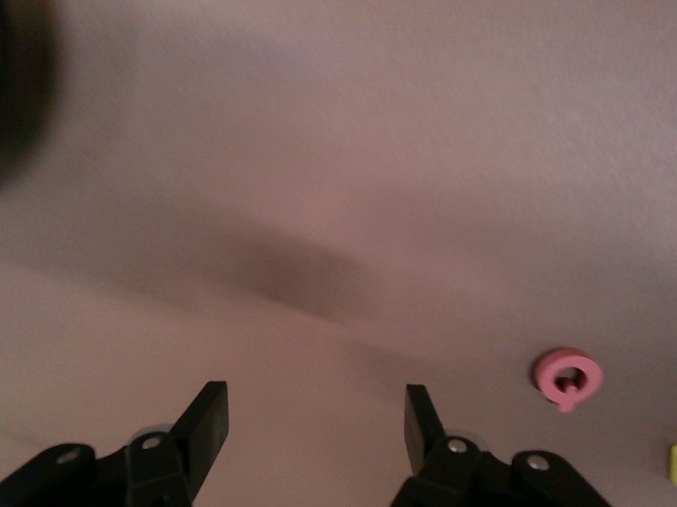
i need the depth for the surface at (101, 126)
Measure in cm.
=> 20.1 cm
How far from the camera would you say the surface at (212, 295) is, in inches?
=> 9.1 in
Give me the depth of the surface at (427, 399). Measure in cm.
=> 14.2 cm
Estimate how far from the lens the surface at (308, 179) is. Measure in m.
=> 0.202 m
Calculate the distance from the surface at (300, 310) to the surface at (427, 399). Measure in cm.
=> 10.5 cm
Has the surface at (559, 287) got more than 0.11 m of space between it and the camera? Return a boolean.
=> true
